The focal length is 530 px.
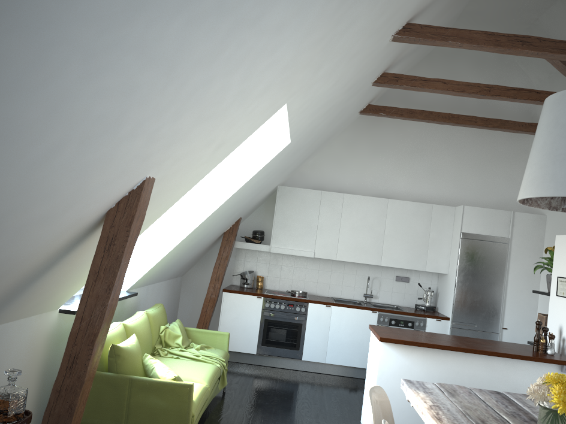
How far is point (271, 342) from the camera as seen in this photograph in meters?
6.78

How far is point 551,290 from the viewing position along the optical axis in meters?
5.04

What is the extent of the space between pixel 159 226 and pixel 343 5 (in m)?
3.03

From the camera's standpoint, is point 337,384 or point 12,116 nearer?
point 12,116

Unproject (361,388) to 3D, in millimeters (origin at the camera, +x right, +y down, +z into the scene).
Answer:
(933, 2097, 6269)

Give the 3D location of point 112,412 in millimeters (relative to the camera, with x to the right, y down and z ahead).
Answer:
(-1120, 1321, 3499)

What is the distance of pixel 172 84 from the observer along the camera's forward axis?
2.10m

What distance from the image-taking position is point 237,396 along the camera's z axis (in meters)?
5.40

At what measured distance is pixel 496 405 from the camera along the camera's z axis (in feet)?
10.6

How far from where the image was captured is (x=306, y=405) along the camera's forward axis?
5352mm

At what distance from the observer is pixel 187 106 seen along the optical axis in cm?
242

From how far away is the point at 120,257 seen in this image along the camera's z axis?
277 centimetres

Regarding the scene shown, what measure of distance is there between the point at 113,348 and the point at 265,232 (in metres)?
4.21

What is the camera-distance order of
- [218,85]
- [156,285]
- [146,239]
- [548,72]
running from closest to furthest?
[218,85], [146,239], [156,285], [548,72]

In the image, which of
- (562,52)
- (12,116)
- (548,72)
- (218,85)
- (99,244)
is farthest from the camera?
(548,72)

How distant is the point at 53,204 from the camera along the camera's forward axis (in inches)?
86.6

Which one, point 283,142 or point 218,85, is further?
point 283,142

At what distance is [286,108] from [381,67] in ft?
6.87

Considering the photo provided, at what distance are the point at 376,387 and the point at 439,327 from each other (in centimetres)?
375

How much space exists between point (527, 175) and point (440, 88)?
11.9 feet

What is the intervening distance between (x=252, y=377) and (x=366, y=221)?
250 centimetres

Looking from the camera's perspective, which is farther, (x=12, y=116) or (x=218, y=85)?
(x=218, y=85)

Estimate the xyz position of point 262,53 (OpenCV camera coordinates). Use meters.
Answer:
(-0.10, -0.77, 2.57)
